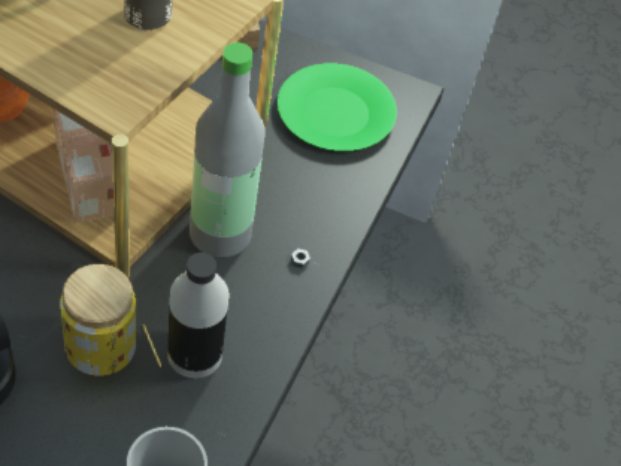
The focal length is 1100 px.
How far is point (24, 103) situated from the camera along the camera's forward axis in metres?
1.363

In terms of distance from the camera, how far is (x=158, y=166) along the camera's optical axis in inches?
53.97

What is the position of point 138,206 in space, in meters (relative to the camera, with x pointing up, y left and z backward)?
(0.032, 0.210, -1.329)

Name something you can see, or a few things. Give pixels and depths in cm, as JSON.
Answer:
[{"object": "box", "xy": [85, 169], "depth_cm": 125.3}, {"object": "plate", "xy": [336, 106], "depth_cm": 148.4}]

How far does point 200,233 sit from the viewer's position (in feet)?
4.243

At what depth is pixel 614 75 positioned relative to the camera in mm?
2494

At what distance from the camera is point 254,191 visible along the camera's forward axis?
1.250 m

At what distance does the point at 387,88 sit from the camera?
1499mm

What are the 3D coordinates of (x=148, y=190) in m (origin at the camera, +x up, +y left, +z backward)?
(0.053, 0.200, -1.346)

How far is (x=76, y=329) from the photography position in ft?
3.693

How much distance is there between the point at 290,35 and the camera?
1564 millimetres
